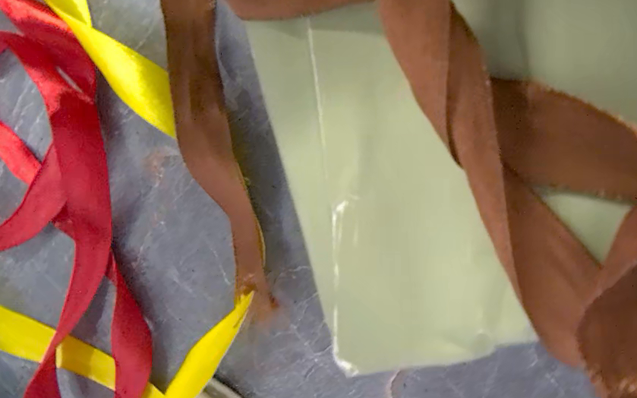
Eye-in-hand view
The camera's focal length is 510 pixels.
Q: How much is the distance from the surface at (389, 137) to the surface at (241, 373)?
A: 14.9 centimetres
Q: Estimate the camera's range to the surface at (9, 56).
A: 26.9 centimetres
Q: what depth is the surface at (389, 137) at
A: 14.3 centimetres
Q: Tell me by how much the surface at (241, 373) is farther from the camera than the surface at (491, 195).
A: 12.6 centimetres
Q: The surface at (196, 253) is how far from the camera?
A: 24.5 centimetres
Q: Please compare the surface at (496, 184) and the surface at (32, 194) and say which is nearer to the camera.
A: The surface at (496, 184)
